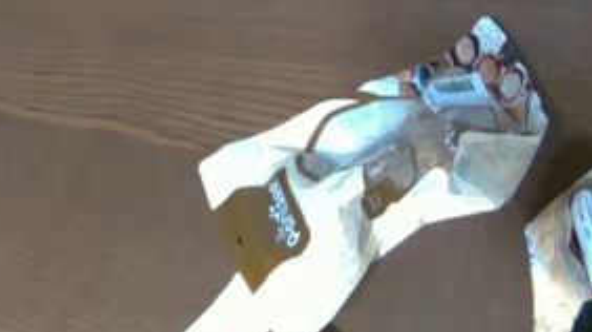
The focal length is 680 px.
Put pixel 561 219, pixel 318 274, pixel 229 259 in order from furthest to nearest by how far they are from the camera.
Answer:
pixel 229 259 → pixel 318 274 → pixel 561 219

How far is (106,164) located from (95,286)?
9.9 cm

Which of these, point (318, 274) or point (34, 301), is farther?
point (34, 301)

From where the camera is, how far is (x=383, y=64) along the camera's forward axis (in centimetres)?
50.3

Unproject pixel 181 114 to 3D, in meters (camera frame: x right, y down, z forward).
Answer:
(-0.091, -0.041, 0.534)

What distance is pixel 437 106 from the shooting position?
1.483 ft

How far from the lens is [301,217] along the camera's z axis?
0.432 m

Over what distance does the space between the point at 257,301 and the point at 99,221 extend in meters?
0.150

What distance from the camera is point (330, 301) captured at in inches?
16.32

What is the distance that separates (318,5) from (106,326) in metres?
0.290

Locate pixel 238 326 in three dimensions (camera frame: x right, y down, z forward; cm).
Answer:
(-3.9, 10.4, 45.5)

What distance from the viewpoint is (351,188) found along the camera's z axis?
1.364 ft

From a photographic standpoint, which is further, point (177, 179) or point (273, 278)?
point (177, 179)

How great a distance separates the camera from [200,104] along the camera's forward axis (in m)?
0.532

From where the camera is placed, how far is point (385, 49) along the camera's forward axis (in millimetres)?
507

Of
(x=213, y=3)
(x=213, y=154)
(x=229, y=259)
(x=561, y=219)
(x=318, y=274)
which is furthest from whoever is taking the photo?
(x=213, y=3)

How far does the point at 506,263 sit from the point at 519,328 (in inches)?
1.46

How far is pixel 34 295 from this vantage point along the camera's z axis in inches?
19.99

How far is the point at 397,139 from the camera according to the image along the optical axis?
43.7 cm

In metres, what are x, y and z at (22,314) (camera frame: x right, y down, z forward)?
(-0.210, 0.114, 0.505)

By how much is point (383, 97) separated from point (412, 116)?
0.033m

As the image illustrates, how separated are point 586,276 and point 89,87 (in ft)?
1.300
